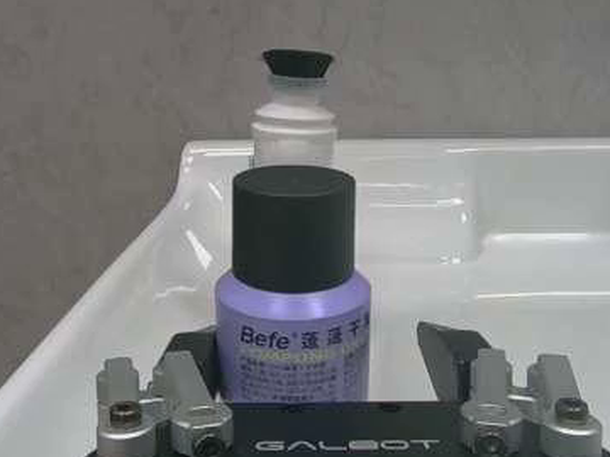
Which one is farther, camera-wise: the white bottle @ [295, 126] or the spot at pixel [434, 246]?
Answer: The spot at pixel [434, 246].
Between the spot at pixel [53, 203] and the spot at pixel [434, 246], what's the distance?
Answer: 0.310 m.
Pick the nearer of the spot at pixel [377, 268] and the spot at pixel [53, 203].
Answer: The spot at pixel [377, 268].
